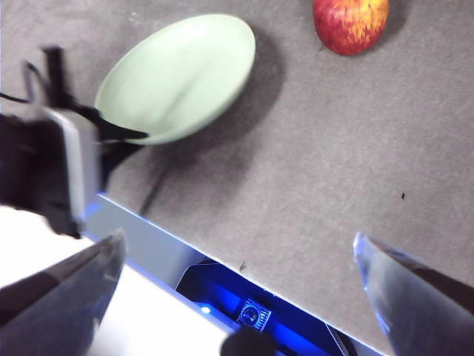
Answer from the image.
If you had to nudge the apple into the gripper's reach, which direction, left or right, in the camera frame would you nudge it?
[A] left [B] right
A
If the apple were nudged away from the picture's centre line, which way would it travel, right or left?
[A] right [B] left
A
